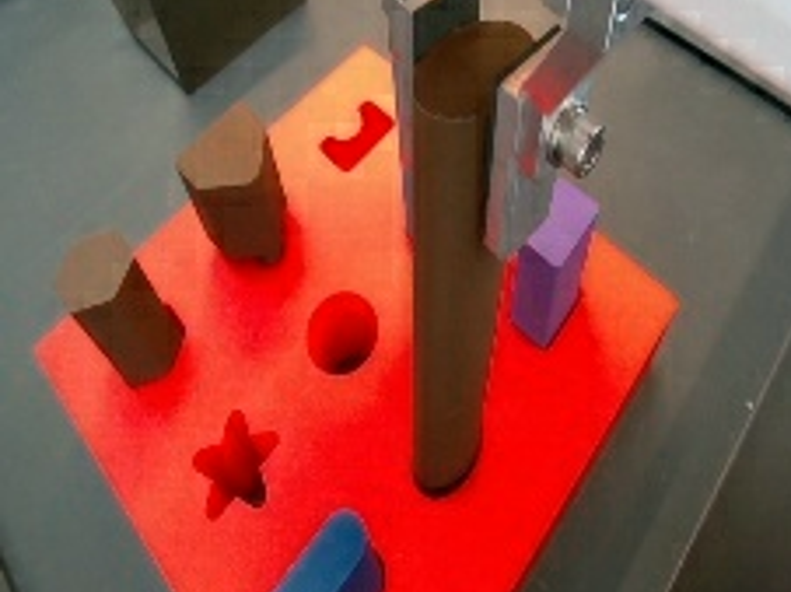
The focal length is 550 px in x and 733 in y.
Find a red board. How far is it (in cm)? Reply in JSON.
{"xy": [456, 562], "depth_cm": 22.4}
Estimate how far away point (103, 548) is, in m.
0.277
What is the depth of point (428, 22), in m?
0.130
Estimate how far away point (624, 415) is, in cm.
30.0
